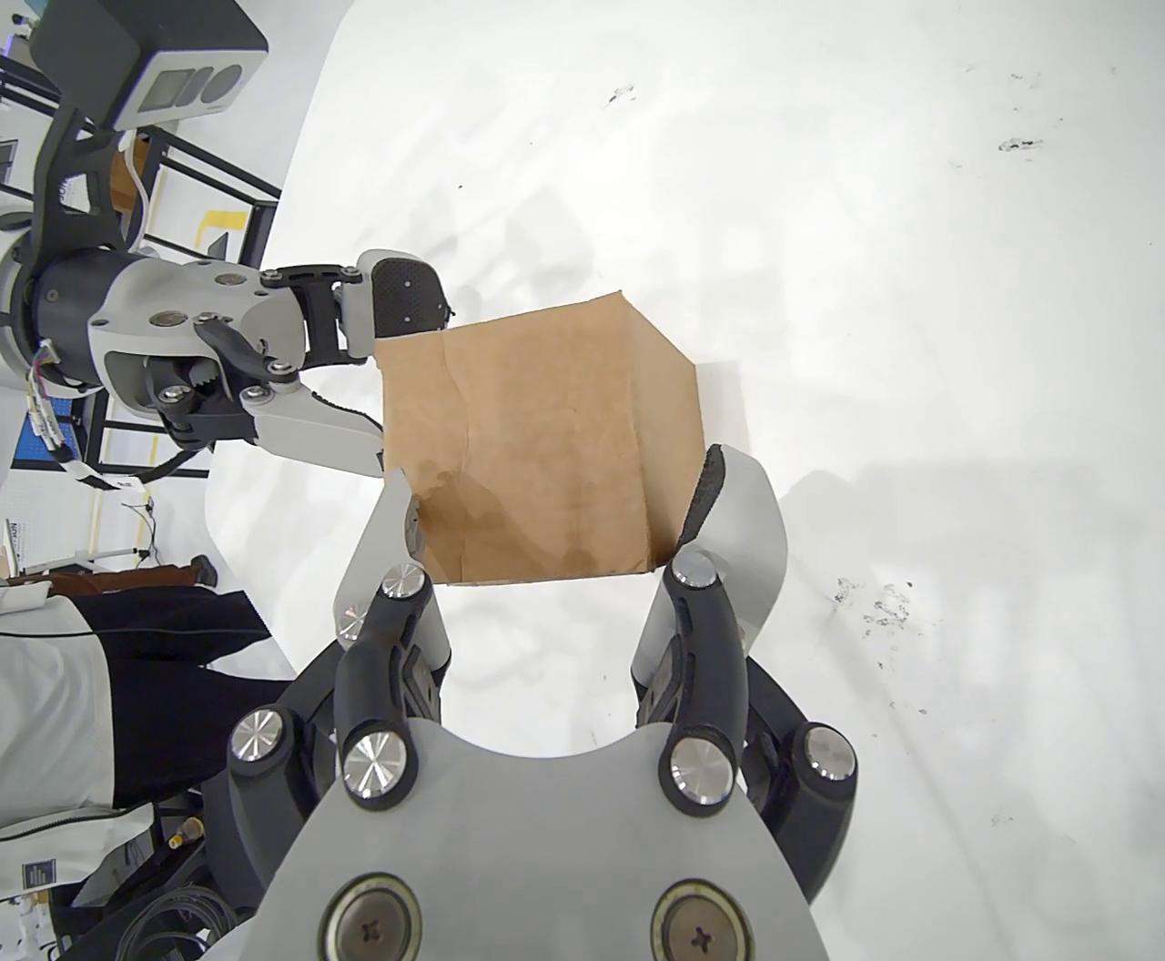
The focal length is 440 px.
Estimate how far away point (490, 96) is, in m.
0.27
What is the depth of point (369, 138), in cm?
34.9
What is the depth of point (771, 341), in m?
0.17
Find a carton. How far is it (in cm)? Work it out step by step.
Pixel: (537, 438)
Endpoints: (530, 312), (557, 580)
Apparent size = √((557 − 530)² + (580 − 312)²) = 269 px
Real size ≈ 7.3 cm
Depth = focal length × real size / apparent size = 440 × 7.3 / 269 = 11.9 cm
